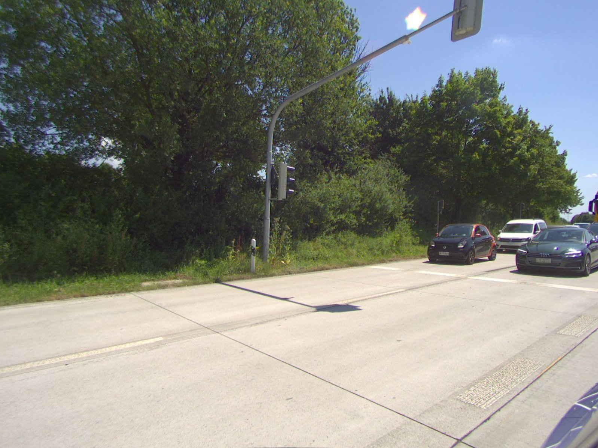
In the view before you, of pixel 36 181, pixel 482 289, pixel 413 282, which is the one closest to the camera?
pixel 482 289

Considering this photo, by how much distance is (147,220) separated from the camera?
1256cm

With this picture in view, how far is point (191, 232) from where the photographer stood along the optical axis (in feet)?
46.7

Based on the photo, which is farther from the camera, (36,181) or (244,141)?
(244,141)

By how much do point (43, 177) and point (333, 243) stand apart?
1152 cm

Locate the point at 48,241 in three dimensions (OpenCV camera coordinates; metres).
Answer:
(-7.45, 0.51, 10.82)

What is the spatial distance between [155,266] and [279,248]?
443 cm

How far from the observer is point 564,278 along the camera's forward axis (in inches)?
402

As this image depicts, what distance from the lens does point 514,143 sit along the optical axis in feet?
82.7

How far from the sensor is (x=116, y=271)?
426 inches

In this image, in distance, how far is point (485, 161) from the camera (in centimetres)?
2562

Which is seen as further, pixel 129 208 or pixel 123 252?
pixel 129 208

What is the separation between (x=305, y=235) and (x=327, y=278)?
22.4ft

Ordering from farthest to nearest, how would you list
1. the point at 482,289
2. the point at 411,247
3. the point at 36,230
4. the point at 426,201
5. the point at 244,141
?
1. the point at 426,201
2. the point at 411,247
3. the point at 244,141
4. the point at 36,230
5. the point at 482,289

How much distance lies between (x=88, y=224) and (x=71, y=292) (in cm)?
320

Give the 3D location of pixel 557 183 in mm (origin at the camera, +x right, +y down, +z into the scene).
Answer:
(23162, -3542, 33952)

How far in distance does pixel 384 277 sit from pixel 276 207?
8.00m

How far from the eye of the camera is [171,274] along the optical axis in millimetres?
10316

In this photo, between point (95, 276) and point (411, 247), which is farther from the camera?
point (411, 247)

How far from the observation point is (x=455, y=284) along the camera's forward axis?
9263 mm

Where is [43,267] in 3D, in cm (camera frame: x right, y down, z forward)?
(-676, 111, 963)

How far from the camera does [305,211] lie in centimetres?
1736

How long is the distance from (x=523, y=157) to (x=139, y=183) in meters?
24.2
